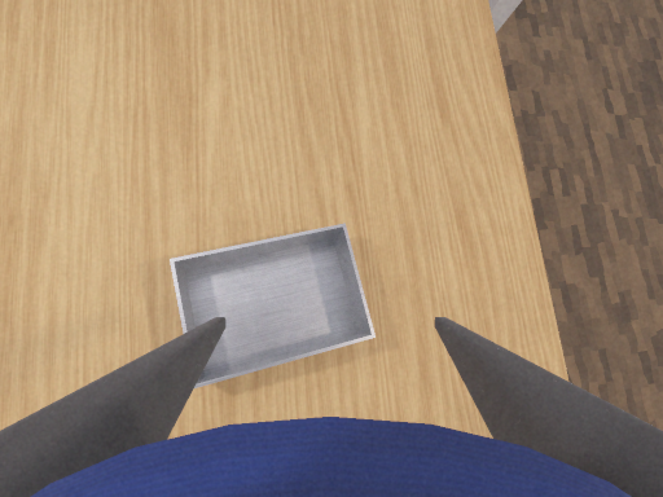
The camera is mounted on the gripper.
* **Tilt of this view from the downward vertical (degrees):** 16
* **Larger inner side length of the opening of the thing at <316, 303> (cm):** 14.9
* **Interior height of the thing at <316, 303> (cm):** 4.9
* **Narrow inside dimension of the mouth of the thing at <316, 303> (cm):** 10.0
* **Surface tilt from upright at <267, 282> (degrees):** 90
